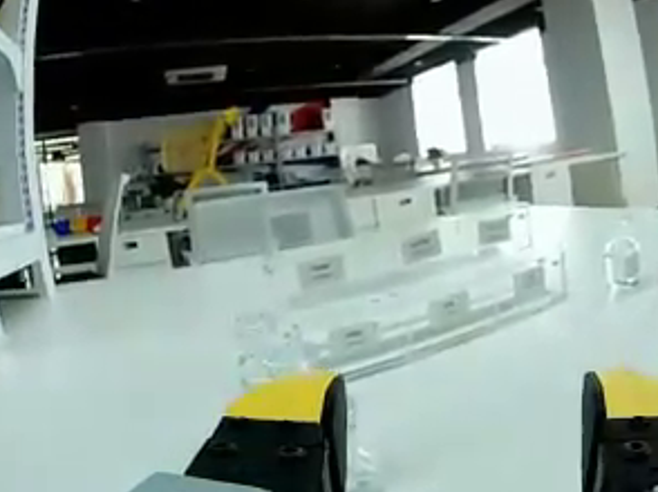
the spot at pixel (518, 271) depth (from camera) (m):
0.52
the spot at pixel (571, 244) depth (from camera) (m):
0.79
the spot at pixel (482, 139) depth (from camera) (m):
5.35
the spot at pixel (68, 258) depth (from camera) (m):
2.27
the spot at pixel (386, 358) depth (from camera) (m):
0.46
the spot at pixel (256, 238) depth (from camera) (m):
1.31
